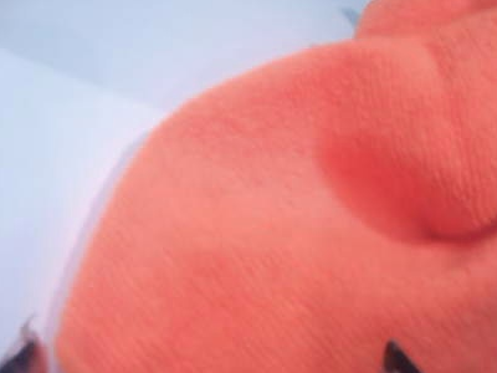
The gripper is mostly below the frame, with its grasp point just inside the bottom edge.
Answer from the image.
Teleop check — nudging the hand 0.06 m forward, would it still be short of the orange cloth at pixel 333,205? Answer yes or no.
yes
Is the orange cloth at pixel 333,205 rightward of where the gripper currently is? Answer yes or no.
yes
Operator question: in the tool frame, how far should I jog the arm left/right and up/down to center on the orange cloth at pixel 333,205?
right: 0.032 m, down: 0.030 m
